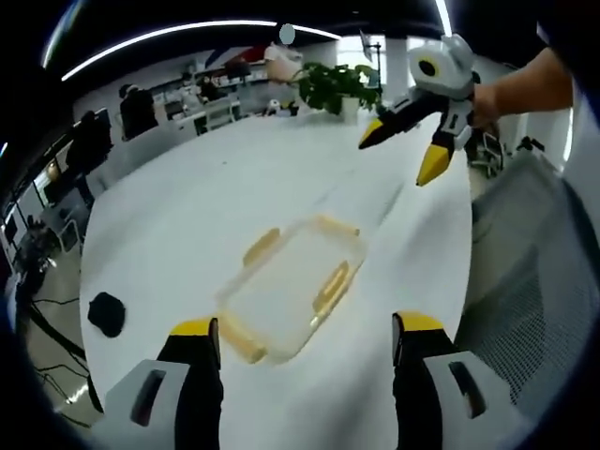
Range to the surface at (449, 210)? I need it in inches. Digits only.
11.4

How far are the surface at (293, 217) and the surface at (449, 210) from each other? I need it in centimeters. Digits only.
27.9

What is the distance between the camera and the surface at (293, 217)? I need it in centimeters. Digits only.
30.6

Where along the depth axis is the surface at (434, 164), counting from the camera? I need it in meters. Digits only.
0.159

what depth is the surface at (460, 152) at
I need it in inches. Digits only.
20.4

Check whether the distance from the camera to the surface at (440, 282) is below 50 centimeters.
Yes.

